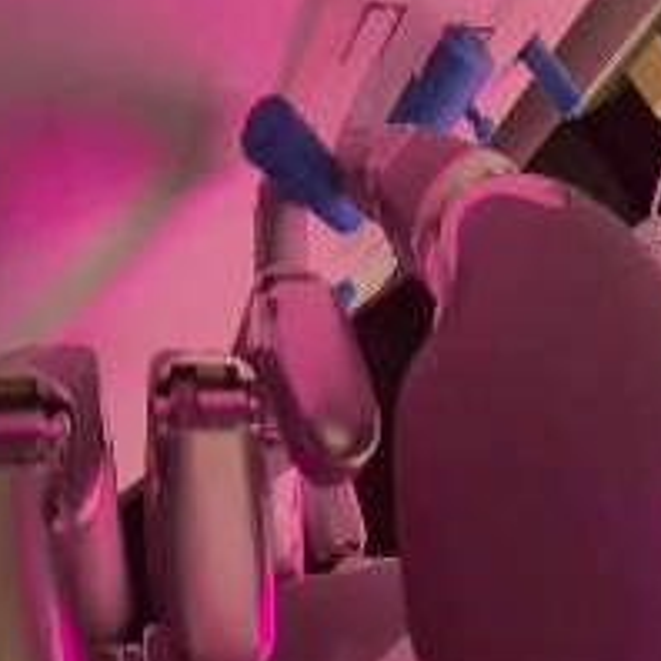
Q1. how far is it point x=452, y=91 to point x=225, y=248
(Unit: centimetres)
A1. My estimate is 9.7 cm.

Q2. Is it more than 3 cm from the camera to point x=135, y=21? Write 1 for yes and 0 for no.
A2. 1

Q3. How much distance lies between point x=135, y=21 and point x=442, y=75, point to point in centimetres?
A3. Around 9.7 cm.

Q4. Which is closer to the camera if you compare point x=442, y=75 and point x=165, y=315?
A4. Point x=442, y=75.

